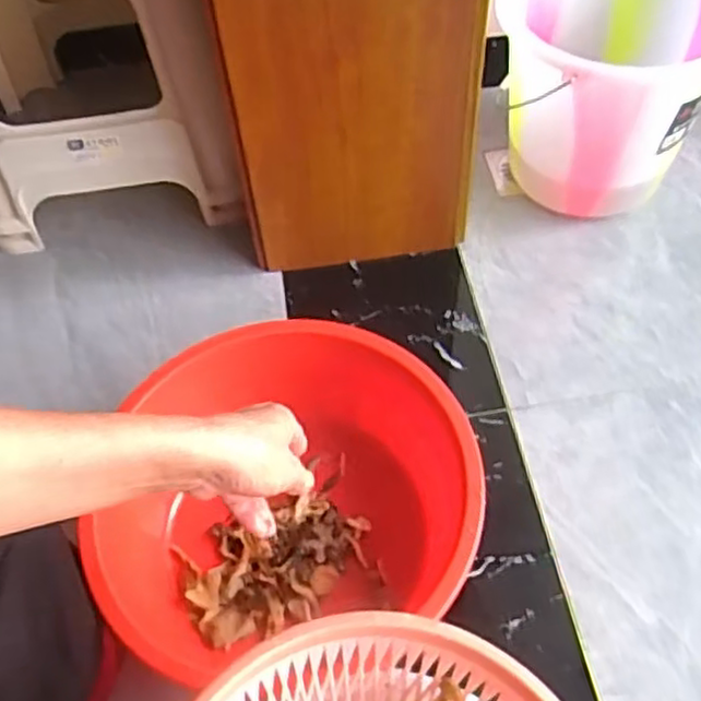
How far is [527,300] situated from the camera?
1004 mm

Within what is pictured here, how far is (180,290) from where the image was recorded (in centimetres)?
104.7

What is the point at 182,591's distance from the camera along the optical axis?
799 mm

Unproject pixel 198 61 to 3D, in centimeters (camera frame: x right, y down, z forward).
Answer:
(-18.3, -34.8, 91.3)

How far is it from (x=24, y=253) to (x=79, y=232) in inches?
3.18

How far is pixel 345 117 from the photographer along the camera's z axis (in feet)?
2.78

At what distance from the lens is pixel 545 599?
776 mm

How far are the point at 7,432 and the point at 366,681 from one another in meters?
0.32

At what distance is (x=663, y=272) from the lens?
101.8 centimetres

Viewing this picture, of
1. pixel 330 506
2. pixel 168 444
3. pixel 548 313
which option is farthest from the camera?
pixel 548 313

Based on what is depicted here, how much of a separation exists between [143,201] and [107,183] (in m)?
0.10

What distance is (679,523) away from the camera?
0.81 m

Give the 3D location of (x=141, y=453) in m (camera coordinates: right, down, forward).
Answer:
(-0.113, 0.056, 0.415)

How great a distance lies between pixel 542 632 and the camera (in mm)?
760

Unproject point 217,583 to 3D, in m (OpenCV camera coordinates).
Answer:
(-0.137, 0.240, 0.791)

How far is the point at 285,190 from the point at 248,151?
8.2 centimetres

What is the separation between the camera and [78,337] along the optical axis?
101.5 cm

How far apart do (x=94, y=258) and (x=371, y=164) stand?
44.1cm

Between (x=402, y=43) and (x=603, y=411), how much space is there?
477 mm

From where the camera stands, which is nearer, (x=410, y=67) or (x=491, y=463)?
(x=410, y=67)

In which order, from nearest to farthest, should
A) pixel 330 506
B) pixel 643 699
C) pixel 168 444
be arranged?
1. pixel 168 444
2. pixel 643 699
3. pixel 330 506
